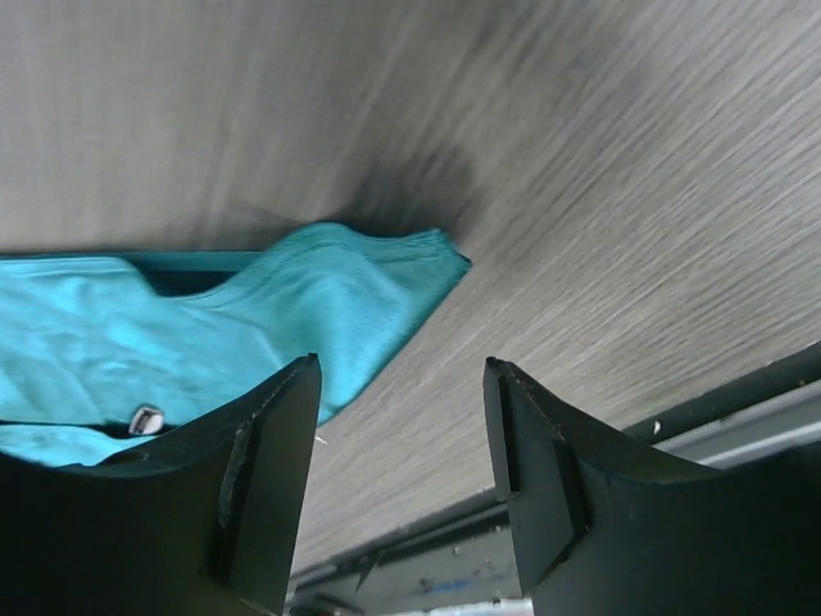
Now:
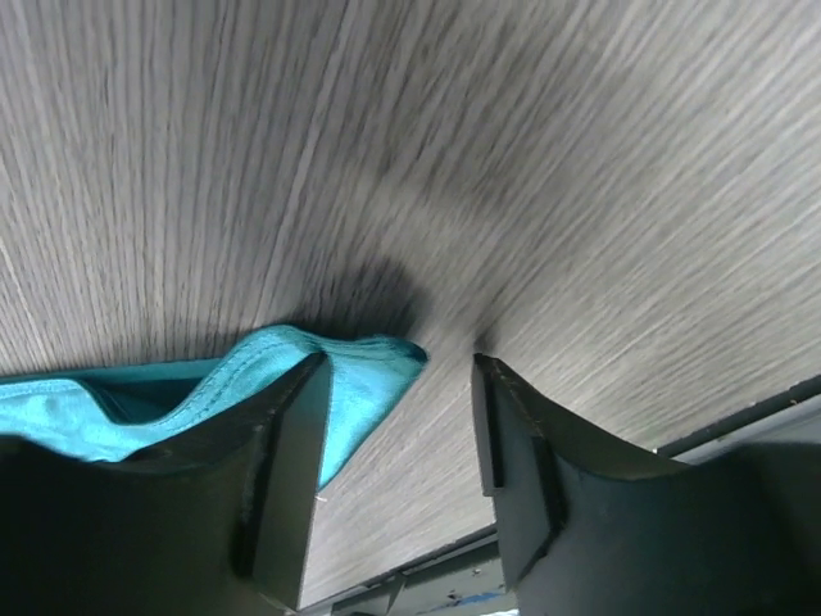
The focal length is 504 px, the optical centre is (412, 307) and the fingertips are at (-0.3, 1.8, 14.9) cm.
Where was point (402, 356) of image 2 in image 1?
[451, 256]
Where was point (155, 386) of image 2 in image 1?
[196, 276]
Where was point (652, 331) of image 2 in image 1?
[688, 264]
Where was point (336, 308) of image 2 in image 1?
[396, 200]
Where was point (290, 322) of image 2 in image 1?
[343, 219]
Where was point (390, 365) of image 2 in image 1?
[437, 265]
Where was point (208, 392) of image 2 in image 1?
[243, 285]
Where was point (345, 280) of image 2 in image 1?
[412, 167]
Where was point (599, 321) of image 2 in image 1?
[642, 246]
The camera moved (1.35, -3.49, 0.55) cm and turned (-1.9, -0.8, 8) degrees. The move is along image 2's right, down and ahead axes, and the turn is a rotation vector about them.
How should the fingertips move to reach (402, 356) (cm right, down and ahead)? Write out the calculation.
In image 1: (451, 256)
Lens distortion: small
Without the rotation = (451, 256) rotated by (1.9, 0.8, -8) degrees = (450, 234)
Shift in y = 234 − 356 = -122 px
Pixels from centre = 234 − 307 = -73 px
Depth = (focal length × move down − pixels from centre × move ahead) / shift = (504 × (-3.49) − (-73) × 0.55) / (-122) = (-1758.96 − (-40.15)) / (-122) = -1718.81 / (-122) = 14.1 cm
Right of the camera = (x − centre x) × depth / focal length = (402 − 412) × 14.1 / 504 = -0.3 cm
Down from the camera = (y − centre y) × depth / focal length = (356 − 307) × 14.1 / 504 = 1.4 cm
From the fingertips = (right, down, depth) − fingertips = (-0.3, 1.4, 14.1) − (-0.3, 1.8, 14.9) = (0.0, -0.4, -0.8) cm
Between the fingers? yes
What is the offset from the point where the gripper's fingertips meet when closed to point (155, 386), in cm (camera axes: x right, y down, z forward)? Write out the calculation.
In image 1: (196, 276)
Lens distortion: small
Without the rotation = (196, 276) rotated by (1.9, 0.8, -8) degrees = (201, 289)
Shift in y = 289 − 386 = -97 px
Pixels from centre = 289 − 307 = -18 px
Depth = (focal length × move down − pixels from centre × move ahead) / shift = (504 × (-3.49) − (-18) × 0.55) / (-97) = (-1758.96 − (-9.9)) / (-97) = -1749.06 / (-97) = 18.0 cm
Right of the camera = (x − centre x) × depth / focal length = (155 − 412) × 18.0 / 504 = -9.2 cm
Down from the camera = (y − centre y) × depth / focal length = (386 − 307) × 18.0 / 504 = 2.8 cm
From the fingertips = (right, down, depth) − fingertips = (-9.2, 2.8, 18.0) − (-0.3, 1.8, 14.9) = (-8.9, 1.0, 3.1) cm
Between the fingers? no
